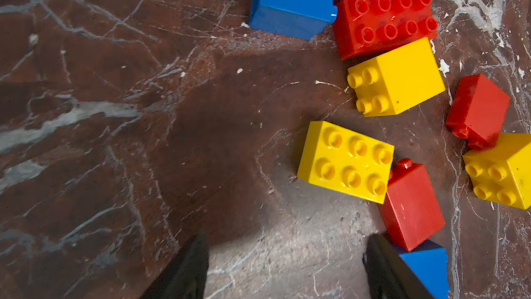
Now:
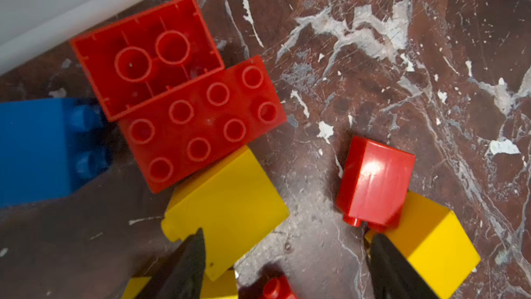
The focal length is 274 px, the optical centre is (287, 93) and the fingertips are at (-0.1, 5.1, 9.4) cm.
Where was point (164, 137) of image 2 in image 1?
[372, 15]
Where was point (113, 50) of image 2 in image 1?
out of view
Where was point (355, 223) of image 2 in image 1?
[466, 133]
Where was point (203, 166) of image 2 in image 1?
[390, 44]
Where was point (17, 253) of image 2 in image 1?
[246, 75]
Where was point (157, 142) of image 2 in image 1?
[368, 17]
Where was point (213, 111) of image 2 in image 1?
[399, 11]
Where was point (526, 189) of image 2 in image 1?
out of view
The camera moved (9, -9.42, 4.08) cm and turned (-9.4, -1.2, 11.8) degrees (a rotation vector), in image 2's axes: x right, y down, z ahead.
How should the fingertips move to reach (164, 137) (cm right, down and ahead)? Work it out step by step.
Match in image 1: (372, 15)
Lens distortion: small
With the camera's turn undone = (372, 15) rotated by (9.4, 1.2, -11.8) degrees = (360, -55)
Shift in x = 360 - 164 = 196 px
Pixels from centre = 360 - 287 = 73 px
Depth = (focal length × move right - pixels from centre × move ahead) / shift = (274 × 9 - 73 × 4.08) / 196 = (2466 - 297.84) / 196 = 2168.16 / 196 = 11.1 cm
Right of the camera ≈ -5.0 cm
Down from the camera ≈ 1.6 cm
Offset = (right, down, depth) - fingertips = (-5.0, 1.6, 11.1) - (-0.1, 5.1, 9.4) = (-4.9, -3.5, 1.7) cm
Between the fingers? no
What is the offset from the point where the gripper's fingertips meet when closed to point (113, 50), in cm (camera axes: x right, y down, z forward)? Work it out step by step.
Match in image 1: out of view, so can't triangulate
Depth by eye ≈ 10.7 cm
Right of the camera = (x - centre x) × depth / focal length = (113 - 287) × 10.7 / 274 = -6.8 cm
Down from the camera = (y - centre y) × depth / focal length = (50 - 93) × 10.7 / 274 = -1.7 cm
Offset = (right, down, depth) - fingertips = (-6.8, -1.7, 10.7) - (-0.1, 5.1, 9.4) = (-6.7, -6.8, 1.3) cm
Between the fingers? no
